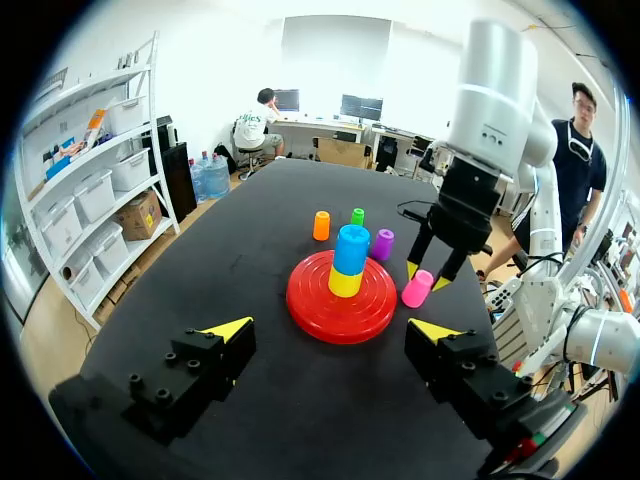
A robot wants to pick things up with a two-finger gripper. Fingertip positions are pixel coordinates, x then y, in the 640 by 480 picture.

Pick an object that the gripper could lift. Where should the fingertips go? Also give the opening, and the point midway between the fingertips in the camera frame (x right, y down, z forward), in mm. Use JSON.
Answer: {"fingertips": [[369, 242], [395, 251]], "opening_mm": 54, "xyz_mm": [103, 4, 400]}

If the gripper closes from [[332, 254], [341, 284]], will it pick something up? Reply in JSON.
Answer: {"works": false, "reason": "finger_hits_object"}

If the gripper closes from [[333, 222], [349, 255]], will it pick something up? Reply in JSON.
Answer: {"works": false, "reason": "finger_hits_object"}

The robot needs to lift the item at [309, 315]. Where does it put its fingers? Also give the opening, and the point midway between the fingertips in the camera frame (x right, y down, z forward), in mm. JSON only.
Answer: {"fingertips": [[320, 247], [380, 261]], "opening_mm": 80, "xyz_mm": [26, 13, 271]}

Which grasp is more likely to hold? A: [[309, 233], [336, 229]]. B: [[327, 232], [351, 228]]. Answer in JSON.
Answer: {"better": "A", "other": "slips"}

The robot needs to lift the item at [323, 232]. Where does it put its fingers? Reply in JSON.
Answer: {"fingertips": [[309, 226], [333, 229]]}

